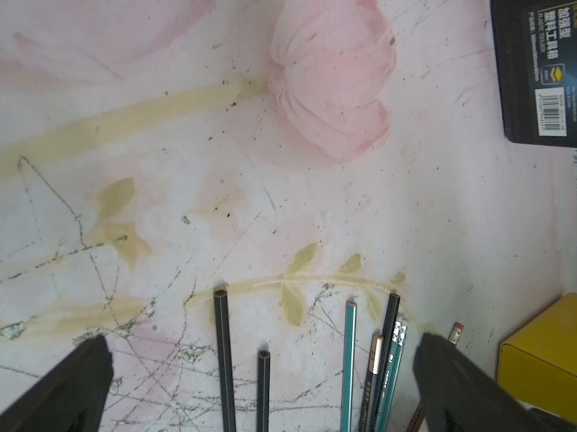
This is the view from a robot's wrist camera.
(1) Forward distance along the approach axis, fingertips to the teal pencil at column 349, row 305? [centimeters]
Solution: About 10.2 cm along the axis.
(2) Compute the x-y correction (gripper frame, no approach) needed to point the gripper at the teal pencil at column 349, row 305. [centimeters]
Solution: Shift 6.0 cm right and 9.3 cm down.
